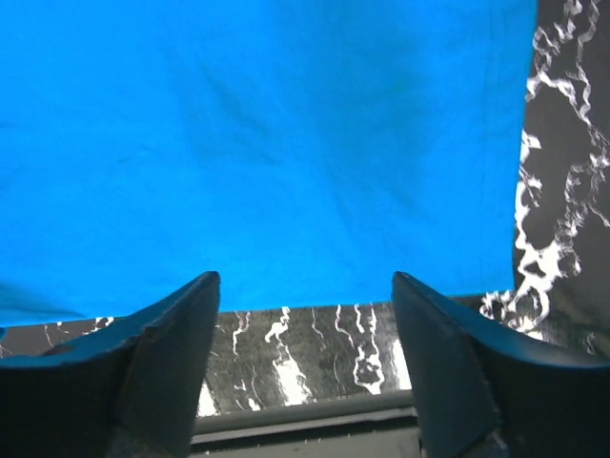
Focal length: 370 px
**Question:** How far apart are the jaw tips and the cloth at (306,150)? (in metres) Round it.
**Answer:** about 0.11 m

